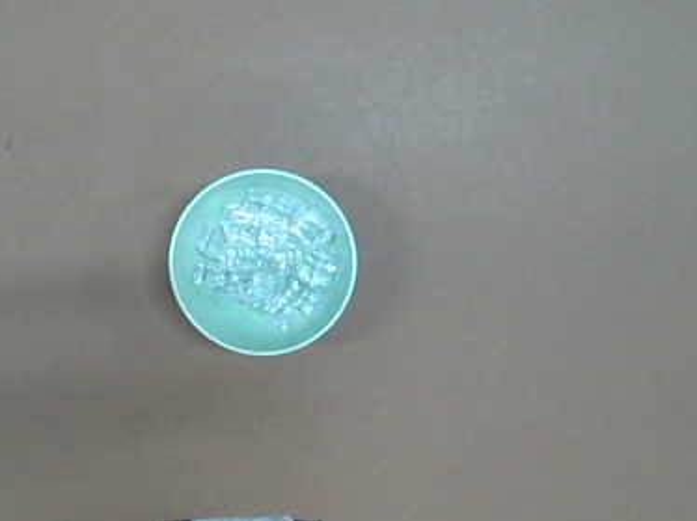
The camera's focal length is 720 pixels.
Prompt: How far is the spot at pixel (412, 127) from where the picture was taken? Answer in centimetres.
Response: ~56.5 cm

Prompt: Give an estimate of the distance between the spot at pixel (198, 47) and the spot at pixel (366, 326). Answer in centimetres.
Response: ~25.1 cm

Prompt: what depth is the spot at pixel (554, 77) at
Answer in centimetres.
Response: ~57.0 cm

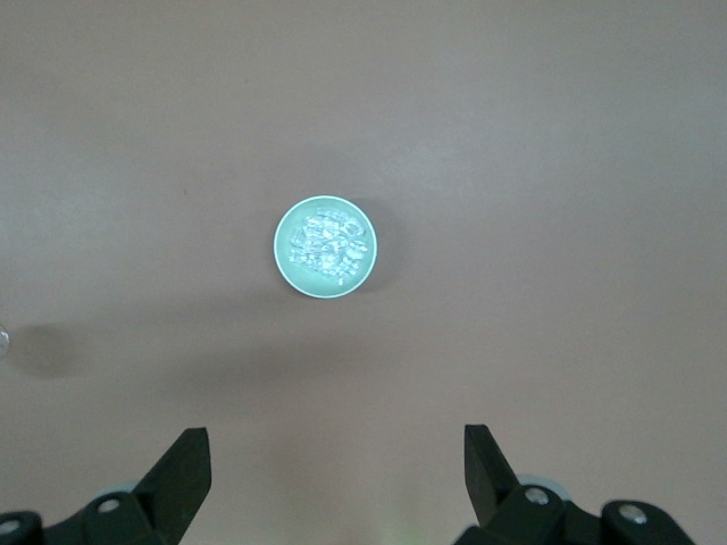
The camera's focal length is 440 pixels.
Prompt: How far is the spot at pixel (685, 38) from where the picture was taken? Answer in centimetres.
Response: ~59.1 cm

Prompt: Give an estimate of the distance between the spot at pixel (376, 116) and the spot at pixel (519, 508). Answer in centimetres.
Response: ~57.6 cm

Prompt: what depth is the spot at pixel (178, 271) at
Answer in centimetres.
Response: ~63.6 cm

